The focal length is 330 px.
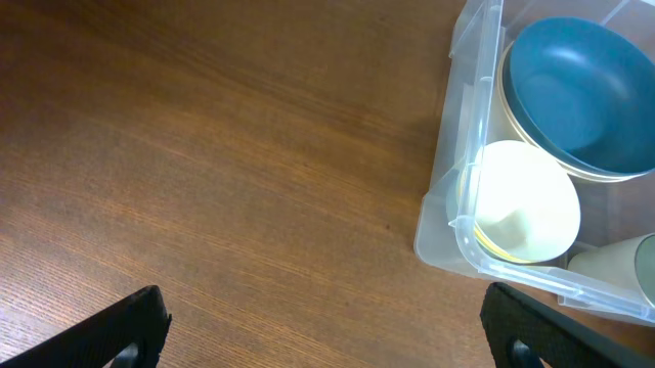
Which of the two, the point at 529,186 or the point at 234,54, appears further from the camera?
the point at 234,54

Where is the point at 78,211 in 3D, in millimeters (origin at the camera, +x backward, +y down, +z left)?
(-323, 26, 246)

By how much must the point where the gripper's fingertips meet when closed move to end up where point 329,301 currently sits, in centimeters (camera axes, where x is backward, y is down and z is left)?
(-23.5, 8.2, -0.1)

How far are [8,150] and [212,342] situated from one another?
0.924ft

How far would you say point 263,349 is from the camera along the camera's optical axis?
0.31 m

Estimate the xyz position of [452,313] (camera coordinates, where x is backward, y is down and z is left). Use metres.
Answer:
(-0.344, 0.134, -0.129)

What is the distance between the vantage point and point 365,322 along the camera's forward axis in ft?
1.08

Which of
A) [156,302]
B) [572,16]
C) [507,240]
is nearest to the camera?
[156,302]

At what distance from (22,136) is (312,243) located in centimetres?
31.8

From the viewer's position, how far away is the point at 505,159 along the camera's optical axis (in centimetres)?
34.2

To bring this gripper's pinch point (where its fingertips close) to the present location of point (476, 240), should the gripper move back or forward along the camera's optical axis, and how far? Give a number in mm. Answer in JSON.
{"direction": "forward", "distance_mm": 135}

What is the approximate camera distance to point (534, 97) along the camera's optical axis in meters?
0.41

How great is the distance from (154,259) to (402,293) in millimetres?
250

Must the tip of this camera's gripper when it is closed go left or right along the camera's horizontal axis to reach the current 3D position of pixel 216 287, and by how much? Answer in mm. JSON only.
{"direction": "left", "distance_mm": 108}

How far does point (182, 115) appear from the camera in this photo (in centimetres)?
36.8

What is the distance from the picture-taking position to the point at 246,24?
417 mm

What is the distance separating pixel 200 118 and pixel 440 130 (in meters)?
0.28

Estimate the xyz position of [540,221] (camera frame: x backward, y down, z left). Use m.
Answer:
(-0.346, 0.038, -0.222)

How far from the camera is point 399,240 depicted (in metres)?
0.36

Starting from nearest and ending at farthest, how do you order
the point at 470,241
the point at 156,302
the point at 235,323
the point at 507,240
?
the point at 156,302 < the point at 470,241 < the point at 235,323 < the point at 507,240

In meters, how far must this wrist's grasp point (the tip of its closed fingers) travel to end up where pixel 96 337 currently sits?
0.05

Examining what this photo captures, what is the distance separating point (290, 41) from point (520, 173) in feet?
1.02

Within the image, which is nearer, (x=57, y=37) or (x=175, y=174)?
(x=175, y=174)

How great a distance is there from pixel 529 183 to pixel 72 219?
0.47 metres

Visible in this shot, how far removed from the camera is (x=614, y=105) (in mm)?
404

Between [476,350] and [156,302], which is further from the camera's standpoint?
[476,350]

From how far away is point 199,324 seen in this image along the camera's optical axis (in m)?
0.31
